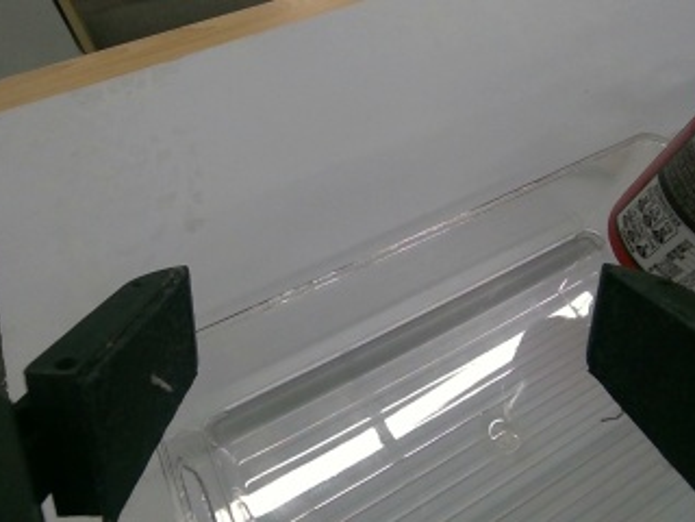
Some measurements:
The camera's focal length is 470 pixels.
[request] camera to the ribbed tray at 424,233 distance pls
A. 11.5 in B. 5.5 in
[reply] A
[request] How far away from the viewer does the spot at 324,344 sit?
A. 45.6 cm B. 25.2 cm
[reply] B
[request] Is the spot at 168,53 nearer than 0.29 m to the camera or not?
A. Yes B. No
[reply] B
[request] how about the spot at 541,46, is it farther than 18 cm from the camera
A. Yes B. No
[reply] A
